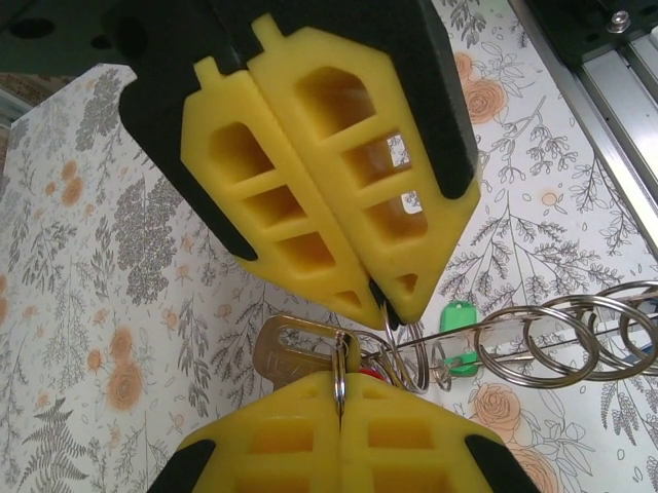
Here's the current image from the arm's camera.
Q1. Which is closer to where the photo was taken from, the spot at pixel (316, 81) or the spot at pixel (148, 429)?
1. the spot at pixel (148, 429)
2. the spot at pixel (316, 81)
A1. 2

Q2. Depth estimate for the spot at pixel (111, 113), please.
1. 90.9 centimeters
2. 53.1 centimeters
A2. 2

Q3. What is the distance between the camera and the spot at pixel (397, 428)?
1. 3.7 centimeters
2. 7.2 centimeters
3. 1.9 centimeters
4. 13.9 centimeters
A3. 2

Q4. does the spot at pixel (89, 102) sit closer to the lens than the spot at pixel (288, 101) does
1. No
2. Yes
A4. 1

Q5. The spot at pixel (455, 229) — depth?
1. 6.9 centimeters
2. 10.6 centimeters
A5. 1

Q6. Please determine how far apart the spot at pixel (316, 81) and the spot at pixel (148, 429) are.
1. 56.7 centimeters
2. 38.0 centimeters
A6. 2

